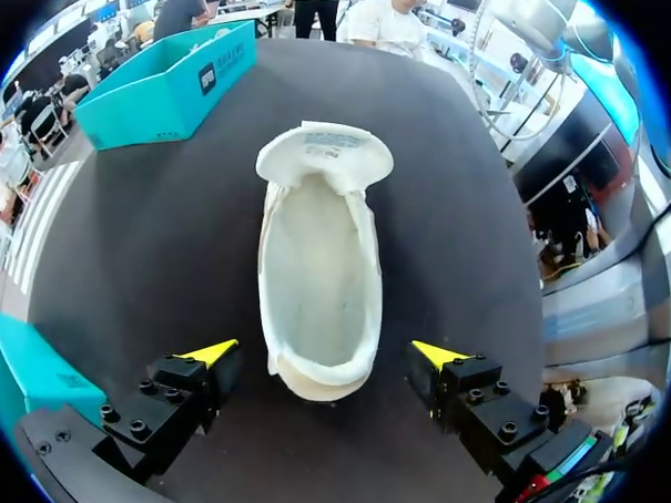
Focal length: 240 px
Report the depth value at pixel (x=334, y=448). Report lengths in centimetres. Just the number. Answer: 17.9
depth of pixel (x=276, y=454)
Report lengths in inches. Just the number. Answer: 6.6
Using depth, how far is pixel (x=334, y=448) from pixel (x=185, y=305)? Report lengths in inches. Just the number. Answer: 8.7
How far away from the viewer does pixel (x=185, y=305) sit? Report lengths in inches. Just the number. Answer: 8.4
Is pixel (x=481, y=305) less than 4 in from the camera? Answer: No.
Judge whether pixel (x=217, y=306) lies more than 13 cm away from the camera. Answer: Yes.
